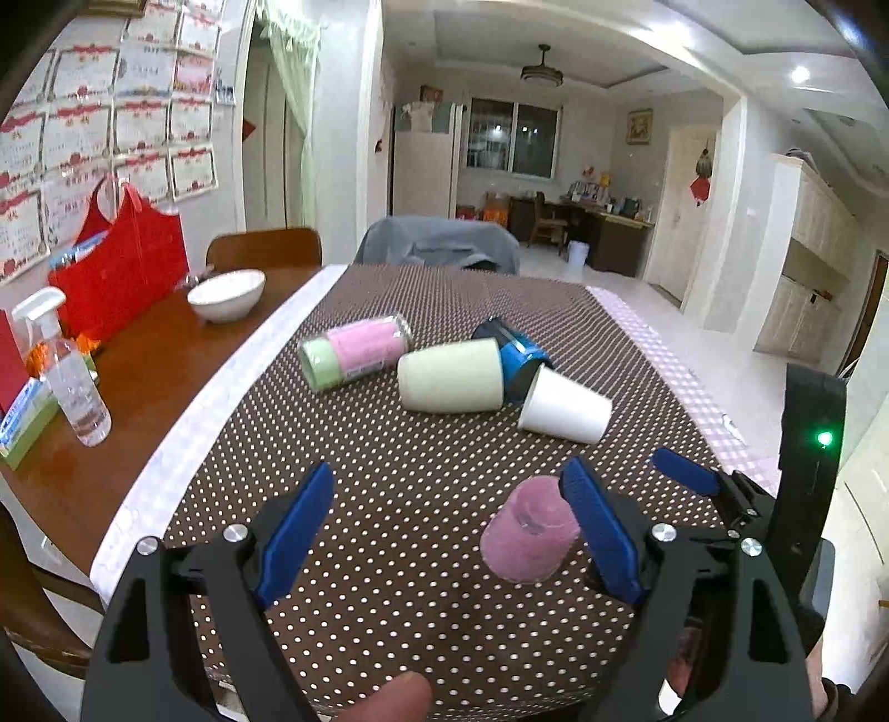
Suppose we store range-from-camera for the white paper cup at pixel (560,407) and the pink cup at pixel (532,532). Which gets the maximum of the two ranges, the white paper cup at pixel (560,407) or the pink cup at pixel (532,532)? -> the white paper cup
In a top-to-bottom list of what's in the photo, would the white paper cup at pixel (560,407) be placed after the pink cup at pixel (532,532)? -> no
Which direction should the white paper cup at pixel (560,407) be pushed, toward the camera or away from the camera, so it ends up the same distance from the lens as the pink cup at pixel (532,532)? -> toward the camera
